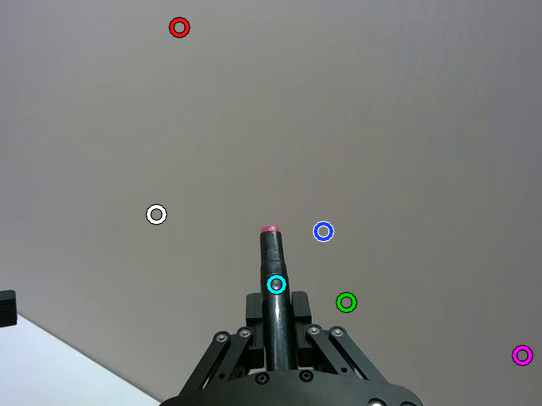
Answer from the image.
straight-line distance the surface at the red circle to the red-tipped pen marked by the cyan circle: 11 in
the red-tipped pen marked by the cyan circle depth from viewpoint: 6 in
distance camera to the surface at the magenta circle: 9 in
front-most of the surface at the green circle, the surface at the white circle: the surface at the green circle
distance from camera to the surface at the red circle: 13 in
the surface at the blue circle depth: 11 in
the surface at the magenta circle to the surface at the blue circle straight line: 6 in
